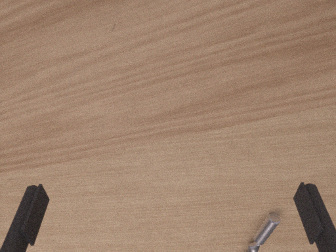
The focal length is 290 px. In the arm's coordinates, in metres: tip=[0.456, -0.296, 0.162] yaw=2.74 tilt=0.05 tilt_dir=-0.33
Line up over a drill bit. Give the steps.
Drill bit: at (264, 231)
Going straight down, the gripper lands at: (176, 93)
Error right in the picture ≈ 0.075 m
Error up in the picture ≈ -0.135 m
Picture right, in the arm's axes = (cos(yaw), sin(yaw)) = (cos(2.74), sin(2.74)) = (-0.920, 0.391)
Picture up, in the arm's axes = (-sin(yaw), cos(yaw)) = (-0.391, -0.920)
Move = error right × picture right + error up × picture up = 0.075 × (-0.920, 0.391) + (-0.135) × (-0.391, -0.920) = (-0.016, 0.154) m
Target = tip + move = (0.456, -0.296) + (-0.016, 0.154) = (0.440, -0.142) m
Distance to move = √((-0.016)² + 0.154²) = 0.155 m
Lined up before moving (within 0.02 m)? 0.155 ≥ 0.02, so no
